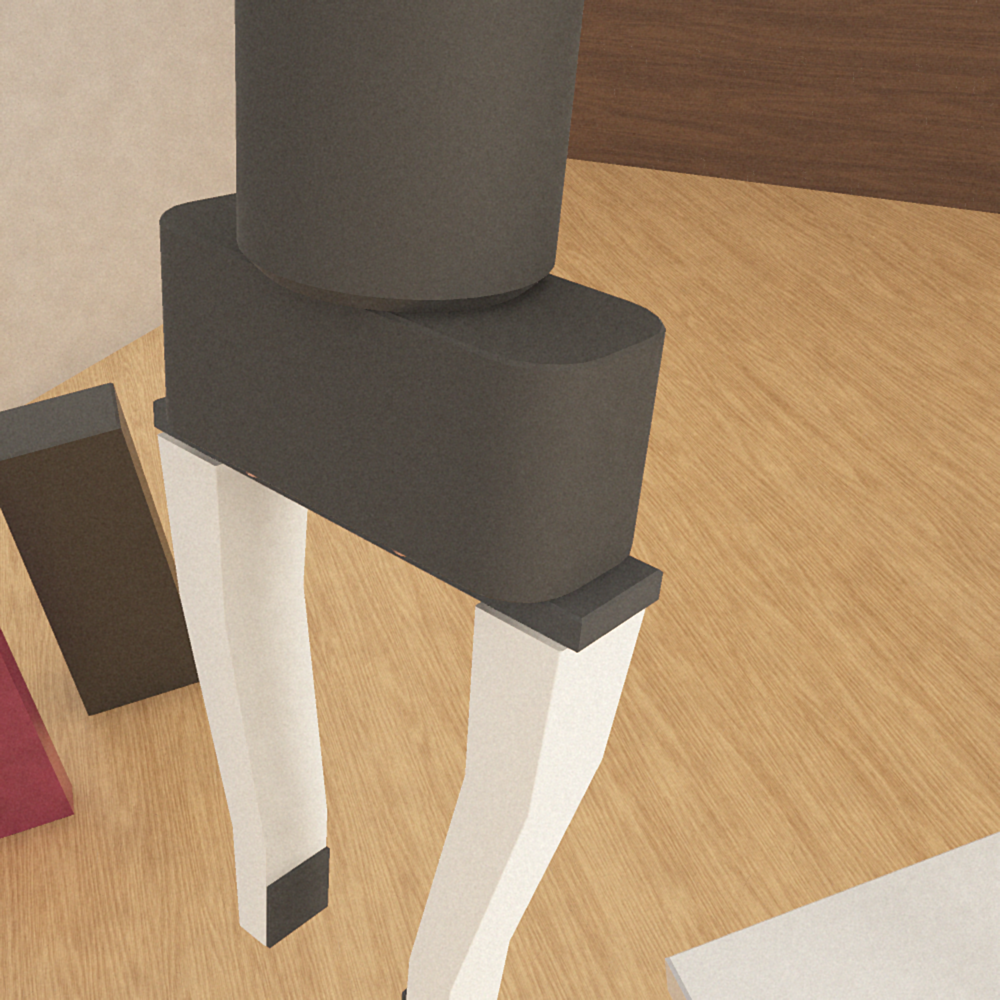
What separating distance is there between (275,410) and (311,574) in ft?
6.130

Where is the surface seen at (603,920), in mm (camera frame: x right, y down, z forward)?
(114, 465, 1448)

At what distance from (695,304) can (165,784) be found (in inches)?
57.26

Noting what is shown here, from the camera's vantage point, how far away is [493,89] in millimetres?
169

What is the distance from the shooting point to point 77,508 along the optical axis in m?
1.670

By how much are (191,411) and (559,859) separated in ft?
4.533

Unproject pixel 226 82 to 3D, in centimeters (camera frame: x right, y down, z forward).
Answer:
(-59.8, -91.2, 286.4)

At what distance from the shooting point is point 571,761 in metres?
0.211

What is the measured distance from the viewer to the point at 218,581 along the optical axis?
0.243 metres

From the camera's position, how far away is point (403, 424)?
18.7 cm

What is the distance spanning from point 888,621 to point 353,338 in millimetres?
1701

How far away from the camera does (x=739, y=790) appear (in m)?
1.576

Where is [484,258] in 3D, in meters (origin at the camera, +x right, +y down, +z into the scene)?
(-0.002, -0.033, 0.180)

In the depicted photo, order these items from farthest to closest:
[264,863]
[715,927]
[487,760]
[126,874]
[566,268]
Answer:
[566,268]
[126,874]
[715,927]
[264,863]
[487,760]

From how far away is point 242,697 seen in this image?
254 mm

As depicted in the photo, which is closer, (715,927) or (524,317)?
(524,317)

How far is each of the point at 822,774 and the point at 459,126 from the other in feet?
4.962

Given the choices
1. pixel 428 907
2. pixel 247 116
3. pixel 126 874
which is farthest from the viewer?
pixel 126 874

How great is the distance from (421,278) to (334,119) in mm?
24

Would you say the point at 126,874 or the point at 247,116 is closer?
the point at 247,116

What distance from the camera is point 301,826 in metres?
0.273

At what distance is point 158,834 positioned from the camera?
1.642m

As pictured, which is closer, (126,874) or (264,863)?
(264,863)
